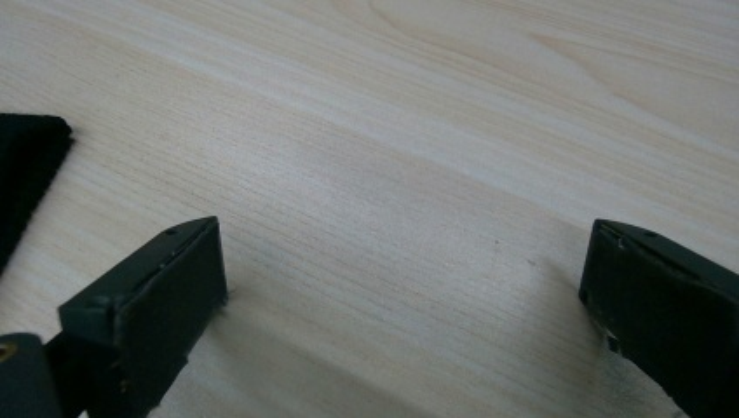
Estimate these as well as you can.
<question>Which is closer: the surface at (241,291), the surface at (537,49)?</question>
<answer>the surface at (241,291)</answer>
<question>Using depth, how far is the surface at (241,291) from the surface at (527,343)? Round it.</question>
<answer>~3 inches</answer>
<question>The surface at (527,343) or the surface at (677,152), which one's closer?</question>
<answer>the surface at (527,343)</answer>
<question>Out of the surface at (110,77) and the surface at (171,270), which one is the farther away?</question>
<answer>the surface at (110,77)</answer>
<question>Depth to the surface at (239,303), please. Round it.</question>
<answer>~4 inches</answer>
